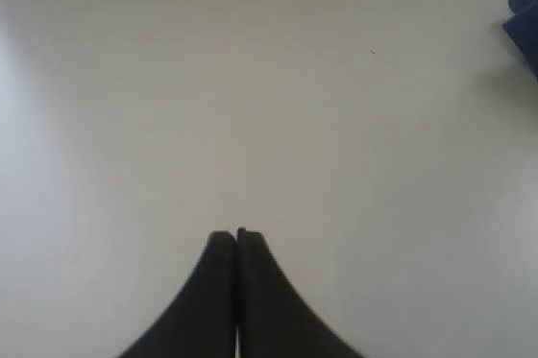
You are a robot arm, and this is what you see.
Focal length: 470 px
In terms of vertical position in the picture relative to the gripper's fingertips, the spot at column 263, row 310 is further down.
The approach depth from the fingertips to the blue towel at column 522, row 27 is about 236 millimeters.
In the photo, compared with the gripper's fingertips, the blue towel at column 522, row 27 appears higher.
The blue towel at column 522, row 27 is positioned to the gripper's right.
